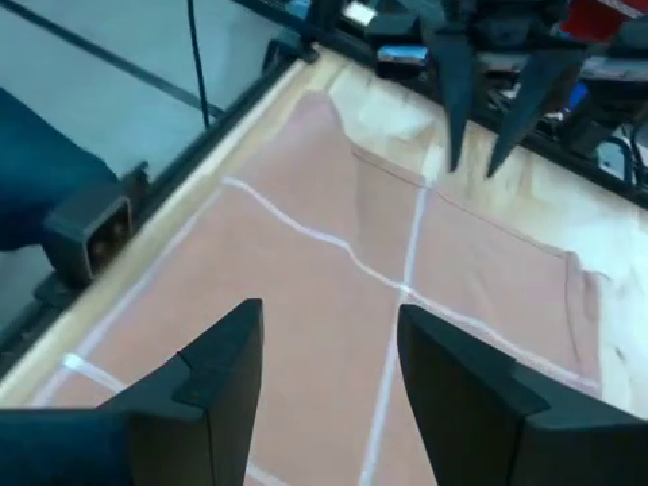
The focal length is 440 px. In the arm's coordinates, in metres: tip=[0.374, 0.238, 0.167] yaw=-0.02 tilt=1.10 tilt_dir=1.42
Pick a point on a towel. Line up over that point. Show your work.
Towel: at (323, 358)
Where the gripper would land: (229, 484)
Error right in the image ≈ 0.056 m
Error up in the image ≈ 0.081 m
Image right, in the arm's axes = (cos(yaw), sin(yaw)) = (cos(-0.02), sin(-0.02)) = (1.000, -0.020)
Image up, in the arm's axes = (-sin(yaw), cos(yaw)) = (0.020, 1.000)
Move = error right × image right + error up × image up = 0.056 × (1.000, -0.020) + 0.081 × (0.020, 1.000) = (0.058, 0.080) m
New position = tip + move = (0.374, 0.238) + (0.058, 0.080) = (0.432, 0.318) m
Length of the move = √(0.058² + 0.080²) = 0.099 m
Already lined up (within 0.02 m)? 0.099 ≥ 0.02, so no
